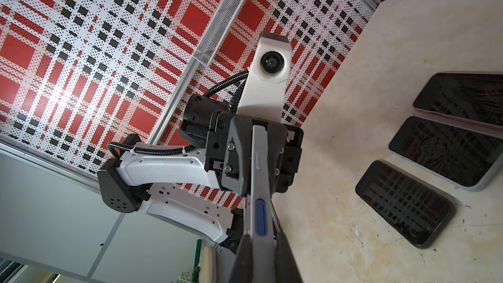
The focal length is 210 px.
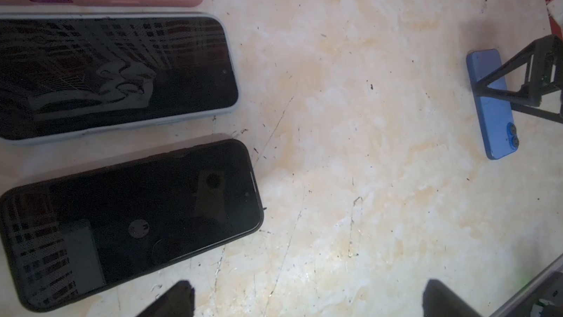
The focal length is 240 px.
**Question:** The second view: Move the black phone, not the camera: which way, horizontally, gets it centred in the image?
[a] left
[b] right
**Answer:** [b] right

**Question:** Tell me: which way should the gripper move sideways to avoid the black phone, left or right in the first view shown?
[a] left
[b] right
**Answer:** [a] left

